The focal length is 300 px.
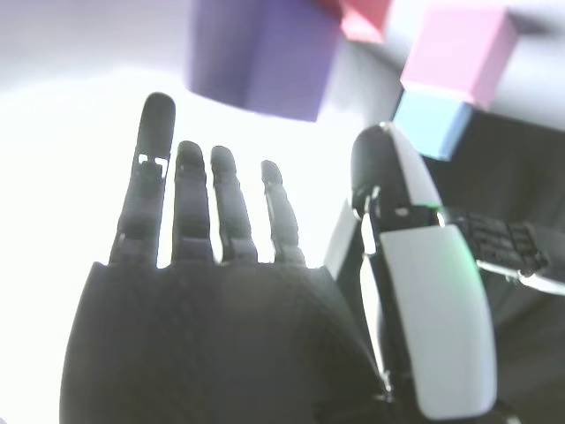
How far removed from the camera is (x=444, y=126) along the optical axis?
0.27 m

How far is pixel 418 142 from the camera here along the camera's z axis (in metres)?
0.29
